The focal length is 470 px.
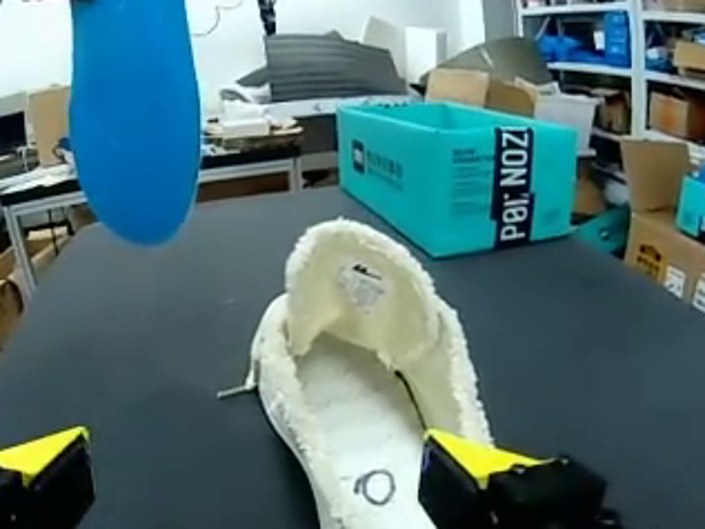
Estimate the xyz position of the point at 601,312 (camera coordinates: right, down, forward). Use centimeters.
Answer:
(25.0, 4.6, 41.6)

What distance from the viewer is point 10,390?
0.295m

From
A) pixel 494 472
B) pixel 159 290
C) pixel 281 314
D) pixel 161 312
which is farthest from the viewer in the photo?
pixel 159 290

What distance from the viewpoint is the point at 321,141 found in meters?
2.048

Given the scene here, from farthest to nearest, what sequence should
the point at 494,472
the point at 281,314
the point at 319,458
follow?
1. the point at 281,314
2. the point at 319,458
3. the point at 494,472

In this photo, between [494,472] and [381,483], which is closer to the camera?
[494,472]

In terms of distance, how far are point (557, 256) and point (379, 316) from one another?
0.382 m

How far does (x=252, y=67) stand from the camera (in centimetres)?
307.5

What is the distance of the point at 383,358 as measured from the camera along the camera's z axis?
261 millimetres

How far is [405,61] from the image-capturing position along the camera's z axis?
3.269m

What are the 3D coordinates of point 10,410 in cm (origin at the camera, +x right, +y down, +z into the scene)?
(-25.3, 11.5, 27.2)

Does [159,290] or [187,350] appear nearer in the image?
[187,350]

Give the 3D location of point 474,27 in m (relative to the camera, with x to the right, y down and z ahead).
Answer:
(1.089, -1.900, 3.415)

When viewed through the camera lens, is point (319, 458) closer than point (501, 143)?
Yes

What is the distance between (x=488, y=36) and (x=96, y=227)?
3572mm

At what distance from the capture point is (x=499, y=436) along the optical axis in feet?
0.908

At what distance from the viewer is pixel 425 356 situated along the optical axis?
22.6 centimetres

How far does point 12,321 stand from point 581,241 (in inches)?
74.76

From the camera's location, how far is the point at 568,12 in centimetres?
277.7

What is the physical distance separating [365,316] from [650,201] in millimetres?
1599

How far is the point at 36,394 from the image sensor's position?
295mm

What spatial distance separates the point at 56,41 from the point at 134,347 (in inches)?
123.80

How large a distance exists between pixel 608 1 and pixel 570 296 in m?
3.079
